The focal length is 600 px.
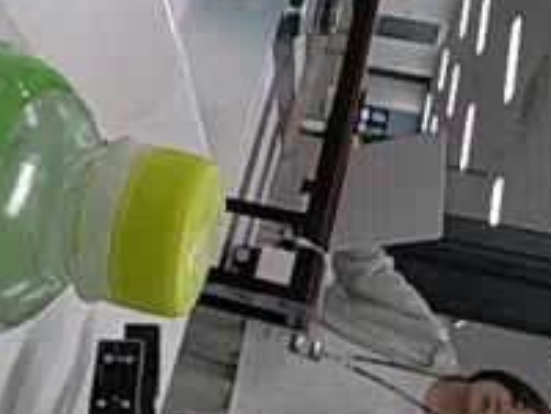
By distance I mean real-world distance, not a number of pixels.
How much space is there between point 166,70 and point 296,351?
56.97 inches

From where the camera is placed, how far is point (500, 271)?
1.970 m

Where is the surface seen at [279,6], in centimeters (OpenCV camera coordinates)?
(0.3, -17.4, 50.8)

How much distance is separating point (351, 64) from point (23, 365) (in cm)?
124.9

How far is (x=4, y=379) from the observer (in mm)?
346

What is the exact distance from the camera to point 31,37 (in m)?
0.276

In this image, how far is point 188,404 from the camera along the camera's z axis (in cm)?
160.2

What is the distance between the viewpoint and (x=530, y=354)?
14.930ft

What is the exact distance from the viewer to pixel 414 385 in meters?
1.687

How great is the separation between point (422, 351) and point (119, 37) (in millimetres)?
1619

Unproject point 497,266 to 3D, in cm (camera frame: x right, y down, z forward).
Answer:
(69.9, 18.4, 196.8)

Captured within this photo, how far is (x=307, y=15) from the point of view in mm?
532

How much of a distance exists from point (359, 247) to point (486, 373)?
2.354 ft

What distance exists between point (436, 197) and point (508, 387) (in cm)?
72.1

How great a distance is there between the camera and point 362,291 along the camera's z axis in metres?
1.774

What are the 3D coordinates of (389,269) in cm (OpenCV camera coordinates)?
(33.2, 18.0, 180.9)

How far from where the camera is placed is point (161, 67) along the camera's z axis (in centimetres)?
27.0
